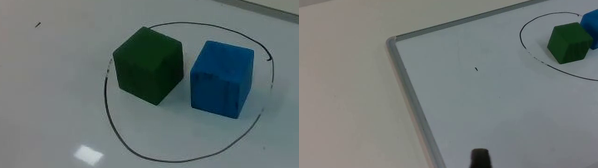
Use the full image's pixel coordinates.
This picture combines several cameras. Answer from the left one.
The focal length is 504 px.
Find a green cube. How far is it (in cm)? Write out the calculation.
Location: (149, 63)
Edge pixels: (117, 48), (180, 80)
Apparent size = sqrt((180 - 117)^2 + (80 - 48)^2) = 71 px
Real size ≈ 7.3 cm
Depth = focal length * real size / apparent size = 504 * 7.3 / 71 = 51.8 cm
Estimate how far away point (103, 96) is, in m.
0.525
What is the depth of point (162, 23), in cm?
60.4
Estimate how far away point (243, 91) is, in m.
0.488
